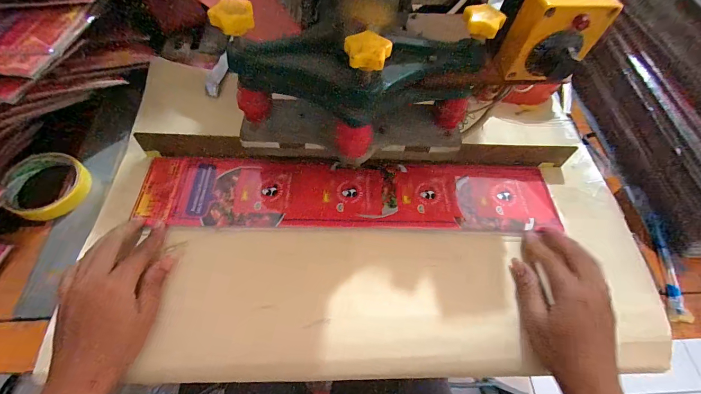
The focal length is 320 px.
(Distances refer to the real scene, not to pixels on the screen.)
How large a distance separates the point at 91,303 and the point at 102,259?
0.148ft

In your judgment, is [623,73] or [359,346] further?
[623,73]

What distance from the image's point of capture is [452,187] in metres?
0.442

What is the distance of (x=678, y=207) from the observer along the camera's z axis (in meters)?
0.405

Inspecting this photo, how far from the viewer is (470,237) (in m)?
0.406

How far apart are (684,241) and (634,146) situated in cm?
15.1

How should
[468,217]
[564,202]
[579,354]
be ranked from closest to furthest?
[579,354] < [468,217] < [564,202]

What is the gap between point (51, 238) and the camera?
0.386 meters

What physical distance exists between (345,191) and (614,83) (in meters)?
0.457

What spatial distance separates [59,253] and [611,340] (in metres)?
0.615

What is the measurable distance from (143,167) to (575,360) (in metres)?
0.563

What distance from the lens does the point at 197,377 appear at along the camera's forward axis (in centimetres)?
31.5

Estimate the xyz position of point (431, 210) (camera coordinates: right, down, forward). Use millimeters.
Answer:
(107, 18, 422)

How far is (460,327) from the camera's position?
0.351 m

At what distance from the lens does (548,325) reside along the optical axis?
0.342m

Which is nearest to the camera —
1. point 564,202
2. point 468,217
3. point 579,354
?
point 579,354

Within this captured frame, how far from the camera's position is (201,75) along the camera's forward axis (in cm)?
50.7

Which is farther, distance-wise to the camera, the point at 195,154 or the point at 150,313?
the point at 195,154

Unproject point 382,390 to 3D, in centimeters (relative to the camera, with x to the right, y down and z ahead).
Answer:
(4.6, 27.7, 45.7)

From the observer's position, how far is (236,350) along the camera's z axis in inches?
13.09

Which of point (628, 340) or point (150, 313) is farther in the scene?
point (628, 340)

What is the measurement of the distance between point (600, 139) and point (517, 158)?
0.172 m

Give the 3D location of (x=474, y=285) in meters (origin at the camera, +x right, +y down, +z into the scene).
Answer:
(0.146, 0.104, 0.375)
